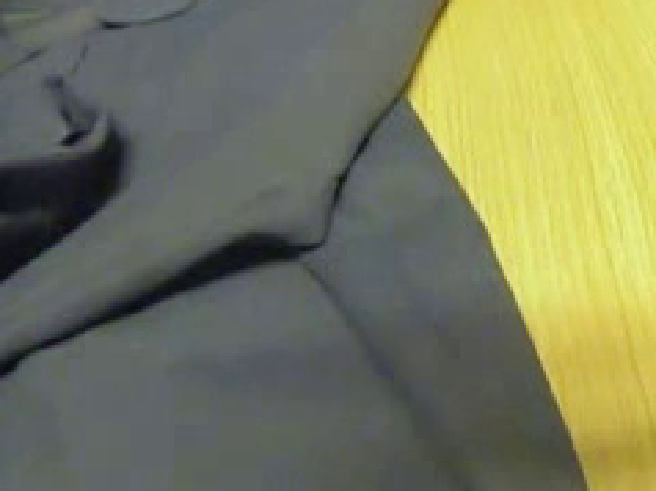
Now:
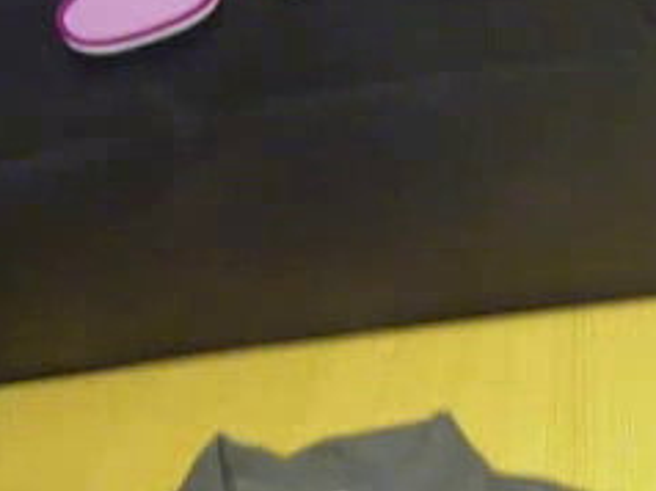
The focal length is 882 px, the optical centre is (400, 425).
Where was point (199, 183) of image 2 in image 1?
out of view
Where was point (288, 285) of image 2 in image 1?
out of view
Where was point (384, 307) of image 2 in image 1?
out of view
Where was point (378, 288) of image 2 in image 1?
out of view
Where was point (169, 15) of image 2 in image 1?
out of view
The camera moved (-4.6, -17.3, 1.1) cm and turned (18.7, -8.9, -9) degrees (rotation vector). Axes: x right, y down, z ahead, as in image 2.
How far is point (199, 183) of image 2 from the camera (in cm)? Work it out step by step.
In image 1: out of view, so can't triangulate
Depth ≈ 60.6 cm
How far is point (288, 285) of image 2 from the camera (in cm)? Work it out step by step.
In image 1: out of view, so can't triangulate
Depth ≈ 68.5 cm
